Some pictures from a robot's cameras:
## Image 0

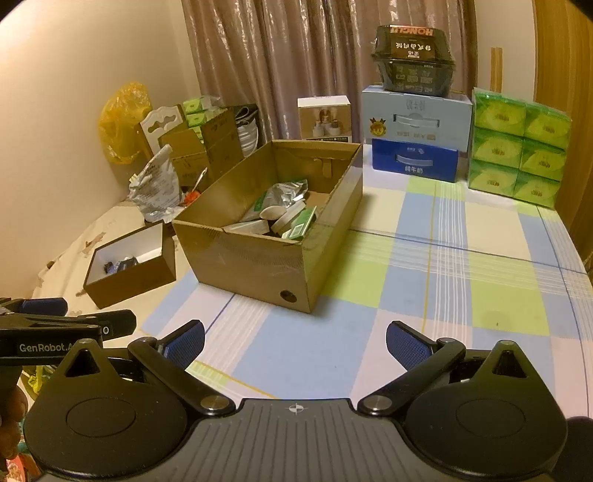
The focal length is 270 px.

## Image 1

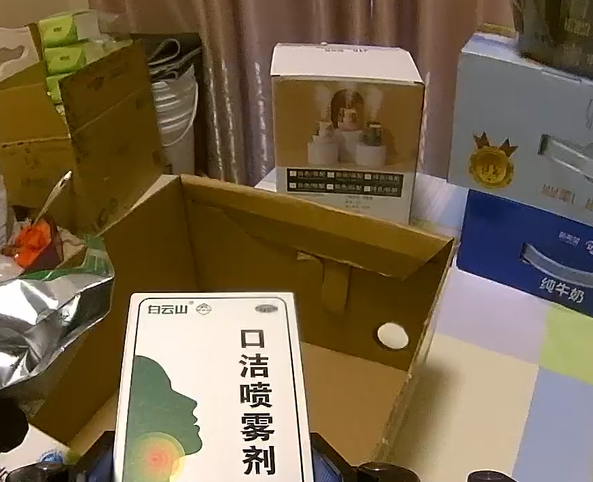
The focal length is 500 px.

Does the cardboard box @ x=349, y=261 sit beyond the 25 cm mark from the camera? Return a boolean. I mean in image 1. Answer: True
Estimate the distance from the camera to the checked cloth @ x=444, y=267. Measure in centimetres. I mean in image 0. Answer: 42.0 cm.
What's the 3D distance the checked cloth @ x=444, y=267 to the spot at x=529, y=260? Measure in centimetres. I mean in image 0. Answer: 20.0 cm.
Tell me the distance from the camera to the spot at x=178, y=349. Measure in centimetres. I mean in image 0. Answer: 9.8 cm.
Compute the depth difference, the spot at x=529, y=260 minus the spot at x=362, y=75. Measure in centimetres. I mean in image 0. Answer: -91.2 cm.
